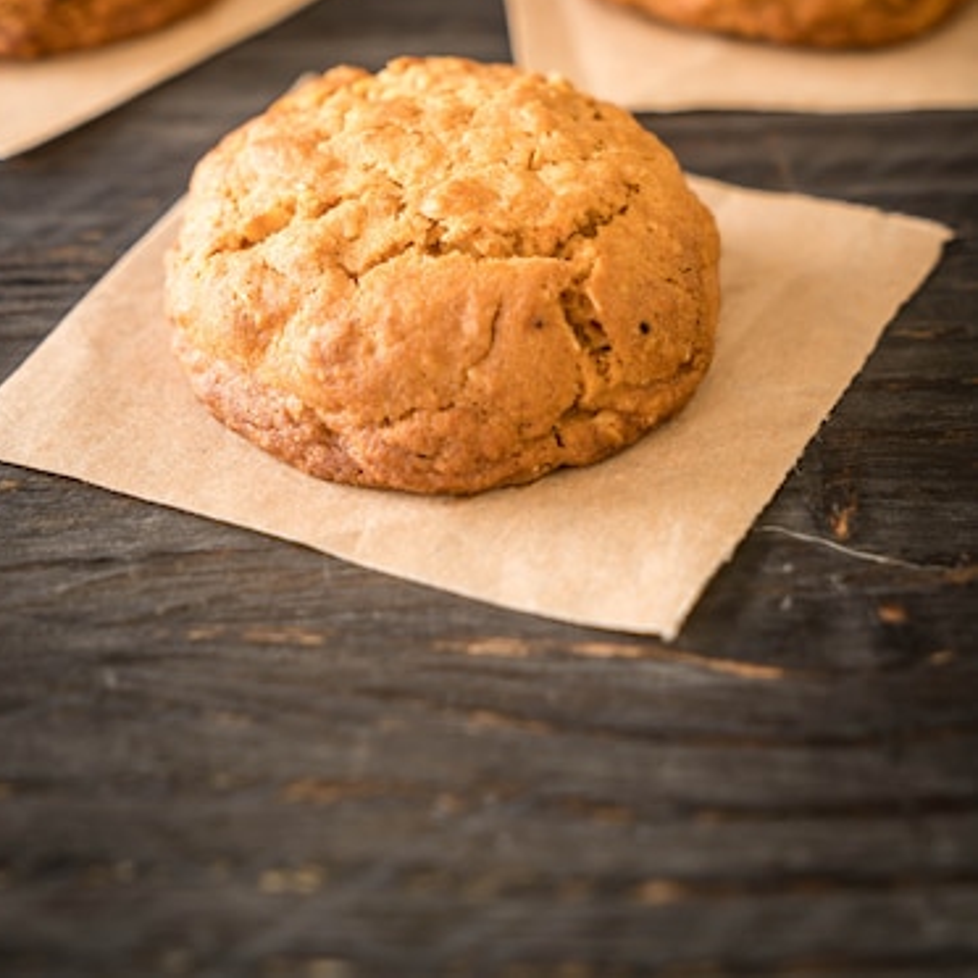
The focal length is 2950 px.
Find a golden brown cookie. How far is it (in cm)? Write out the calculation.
Location: (440, 279)
Edges: (166, 274), (713, 279)
Size in pixels = sqrt((713 - 166)**2 + (279 - 274)**2) = 547 px
Actual size ~ 7.5 cm
Distance from the camera = focal length * actual size / size in pixels = 2950 * 7.5 / 547 = 40.4 cm
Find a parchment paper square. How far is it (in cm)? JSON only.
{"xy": [498, 535], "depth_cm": 39.2}
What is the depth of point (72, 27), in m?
0.50
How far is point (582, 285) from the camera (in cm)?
40.6
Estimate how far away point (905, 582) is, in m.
0.39
